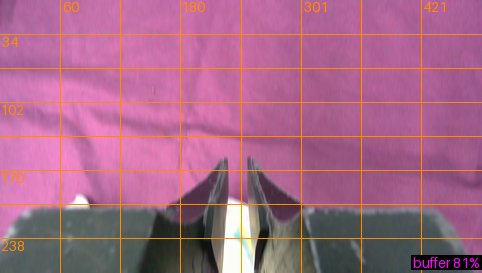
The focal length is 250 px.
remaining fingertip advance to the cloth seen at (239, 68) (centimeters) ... 12.6
